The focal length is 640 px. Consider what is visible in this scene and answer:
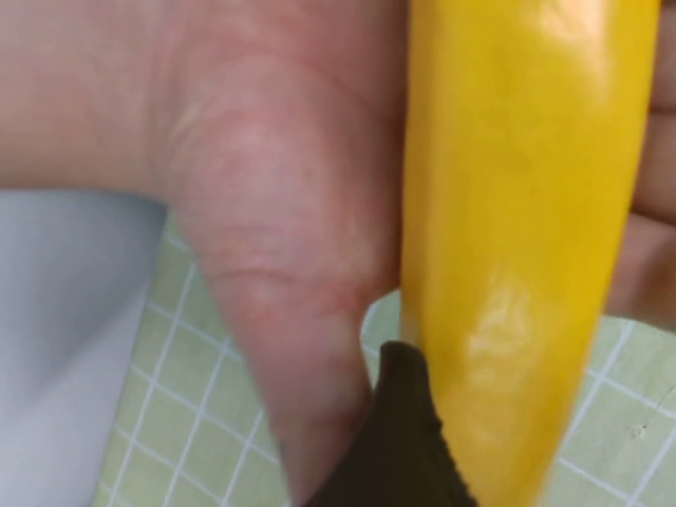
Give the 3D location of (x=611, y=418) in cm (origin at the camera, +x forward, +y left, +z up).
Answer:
(32.9, -14.1, -7.7)

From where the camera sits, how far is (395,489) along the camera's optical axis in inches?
2.60

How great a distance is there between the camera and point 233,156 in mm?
101

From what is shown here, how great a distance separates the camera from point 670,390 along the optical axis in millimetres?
315

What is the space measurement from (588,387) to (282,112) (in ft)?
0.93

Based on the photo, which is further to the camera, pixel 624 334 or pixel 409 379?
pixel 624 334

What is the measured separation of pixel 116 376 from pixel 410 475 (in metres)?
0.50

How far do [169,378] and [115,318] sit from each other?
7.6 cm

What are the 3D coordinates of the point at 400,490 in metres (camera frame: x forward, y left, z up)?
(0.066, -0.007, -0.023)

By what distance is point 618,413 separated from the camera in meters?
0.33

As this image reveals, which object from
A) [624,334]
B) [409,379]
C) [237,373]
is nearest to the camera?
[409,379]

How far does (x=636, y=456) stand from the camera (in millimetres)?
326

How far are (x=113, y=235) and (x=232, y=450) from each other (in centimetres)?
18.0

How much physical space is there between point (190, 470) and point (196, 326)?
0.352 ft

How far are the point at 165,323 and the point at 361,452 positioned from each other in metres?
0.41

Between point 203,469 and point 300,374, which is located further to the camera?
point 203,469

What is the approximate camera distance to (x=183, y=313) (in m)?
0.46

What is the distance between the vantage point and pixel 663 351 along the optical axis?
0.31m

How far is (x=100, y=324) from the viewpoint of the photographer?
1.636ft

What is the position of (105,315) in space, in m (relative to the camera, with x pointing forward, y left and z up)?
(0.499, 0.177, -0.037)

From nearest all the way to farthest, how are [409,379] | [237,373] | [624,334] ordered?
[409,379] < [624,334] < [237,373]

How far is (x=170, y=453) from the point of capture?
1.563ft
